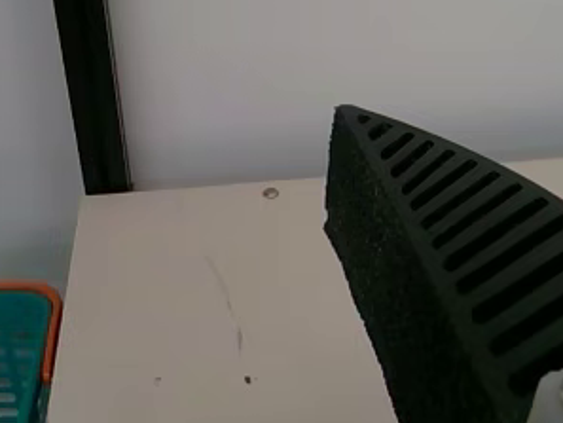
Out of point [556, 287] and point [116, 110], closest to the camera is point [556, 287].
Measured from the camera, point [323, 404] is 48.1 cm away.
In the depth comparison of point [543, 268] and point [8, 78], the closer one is point [543, 268].
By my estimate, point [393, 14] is 64.7 cm from the camera.
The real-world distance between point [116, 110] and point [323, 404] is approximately 29.8 cm.
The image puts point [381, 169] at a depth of 11.6 cm.
